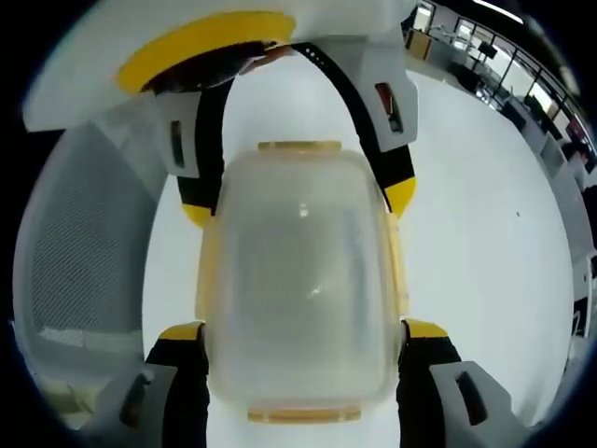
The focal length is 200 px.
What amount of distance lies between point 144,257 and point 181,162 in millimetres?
193

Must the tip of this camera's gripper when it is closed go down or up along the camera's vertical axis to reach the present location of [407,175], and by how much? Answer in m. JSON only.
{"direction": "up", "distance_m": 0.084}

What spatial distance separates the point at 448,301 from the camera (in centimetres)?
15.6

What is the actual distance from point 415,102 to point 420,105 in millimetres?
366

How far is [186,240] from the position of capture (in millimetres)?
185

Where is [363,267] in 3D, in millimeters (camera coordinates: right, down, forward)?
(51, 31, 158)

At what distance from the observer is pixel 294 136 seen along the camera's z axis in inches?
9.28

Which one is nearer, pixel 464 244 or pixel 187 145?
pixel 187 145

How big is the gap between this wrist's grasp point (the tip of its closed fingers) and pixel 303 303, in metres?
0.024

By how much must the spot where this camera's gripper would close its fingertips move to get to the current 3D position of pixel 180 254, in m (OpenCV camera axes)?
(-0.139, -0.031, 0.051)

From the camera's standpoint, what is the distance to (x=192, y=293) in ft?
0.541

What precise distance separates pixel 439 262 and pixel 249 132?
0.944ft

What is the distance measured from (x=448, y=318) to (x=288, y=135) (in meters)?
0.289

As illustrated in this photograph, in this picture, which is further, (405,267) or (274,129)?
(274,129)

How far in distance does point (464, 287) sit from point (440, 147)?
0.216 m

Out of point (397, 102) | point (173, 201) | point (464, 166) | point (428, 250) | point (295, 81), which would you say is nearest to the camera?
point (397, 102)

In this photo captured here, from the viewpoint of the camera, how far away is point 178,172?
0.275 ft

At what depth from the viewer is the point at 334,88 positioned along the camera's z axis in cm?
29.2

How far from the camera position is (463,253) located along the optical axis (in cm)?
17.6

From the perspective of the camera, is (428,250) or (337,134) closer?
(428,250)

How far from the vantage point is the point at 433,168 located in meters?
0.221

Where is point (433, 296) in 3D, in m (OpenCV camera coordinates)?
(0.133, 0.066, 0.160)

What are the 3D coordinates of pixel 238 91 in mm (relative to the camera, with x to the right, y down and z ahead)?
(-123, -269, 296)

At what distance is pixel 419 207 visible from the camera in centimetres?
19.7

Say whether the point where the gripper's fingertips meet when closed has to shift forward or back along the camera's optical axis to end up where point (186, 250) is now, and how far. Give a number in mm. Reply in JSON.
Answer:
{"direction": "forward", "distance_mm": 53}

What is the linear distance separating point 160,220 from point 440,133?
17.73 inches

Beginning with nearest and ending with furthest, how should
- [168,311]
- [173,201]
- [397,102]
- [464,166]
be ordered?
[397,102] → [168,311] → [173,201] → [464,166]
